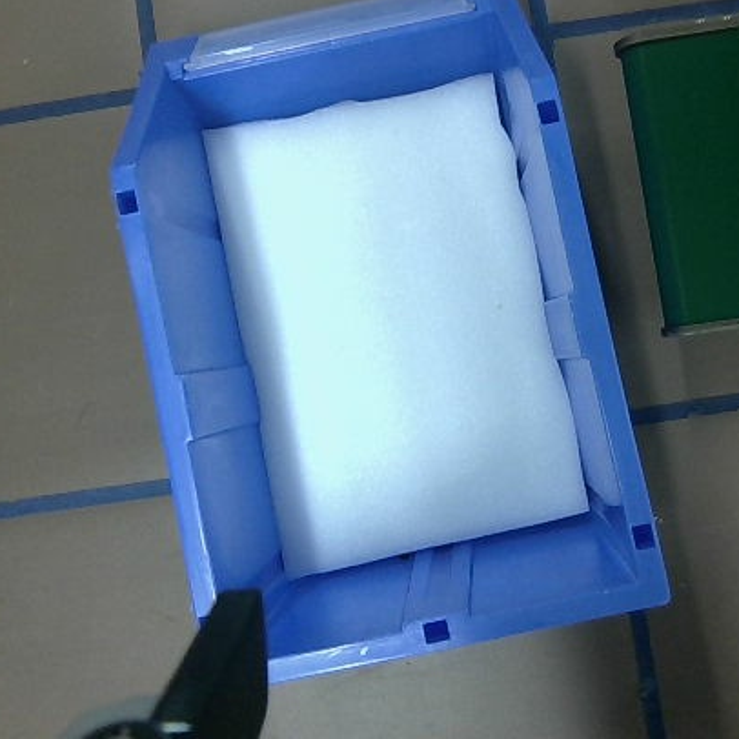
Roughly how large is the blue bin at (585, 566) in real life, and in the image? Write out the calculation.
Actual size ~ 32.9 cm
Edges: (306, 14), (442, 648)
Size in pixels = sqrt((442 - 306)**2 + (648 - 14)**2) = 648 px
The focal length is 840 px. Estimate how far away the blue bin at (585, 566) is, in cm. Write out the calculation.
Depth = focal length * actual size / size in pixels = 840 * 32.9 / 648 = 42.6 cm
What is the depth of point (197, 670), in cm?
11.6
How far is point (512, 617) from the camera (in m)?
0.358
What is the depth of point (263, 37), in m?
0.453
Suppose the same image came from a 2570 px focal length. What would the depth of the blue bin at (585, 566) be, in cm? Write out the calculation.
Depth = focal length * actual size / size in pixels = 2570 * 32.9 / 648 = 130.5 cm
